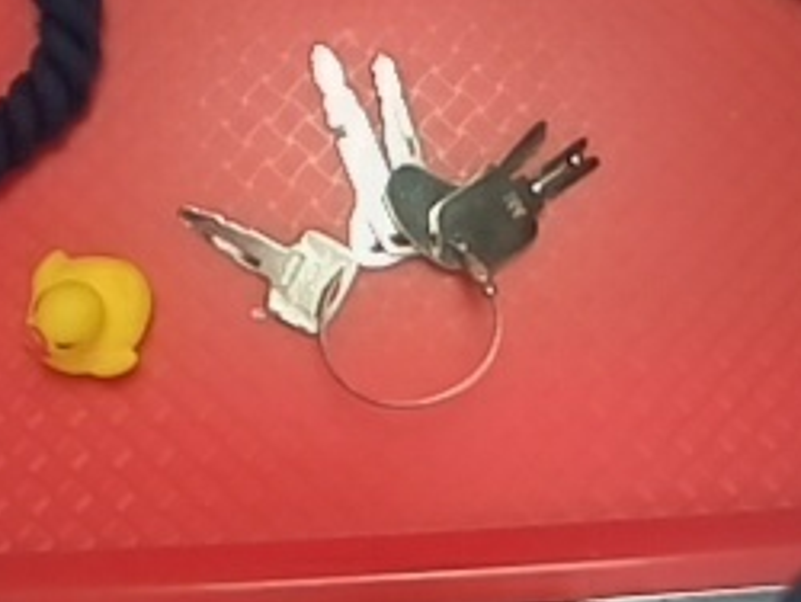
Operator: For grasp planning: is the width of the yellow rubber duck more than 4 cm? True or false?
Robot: false
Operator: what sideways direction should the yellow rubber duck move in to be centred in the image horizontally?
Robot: right
